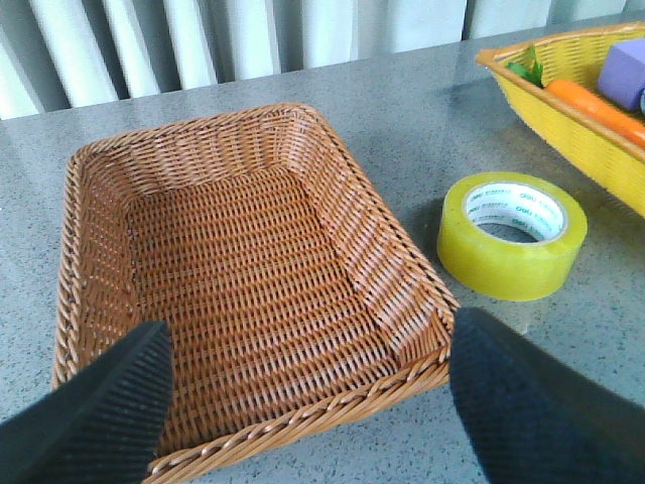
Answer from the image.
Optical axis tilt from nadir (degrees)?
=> 46
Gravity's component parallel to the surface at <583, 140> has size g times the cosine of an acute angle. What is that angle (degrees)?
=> 19
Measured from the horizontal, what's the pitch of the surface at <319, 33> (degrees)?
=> 83
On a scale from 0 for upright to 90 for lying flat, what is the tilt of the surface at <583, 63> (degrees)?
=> 15
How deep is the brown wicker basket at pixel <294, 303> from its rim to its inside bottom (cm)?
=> 6
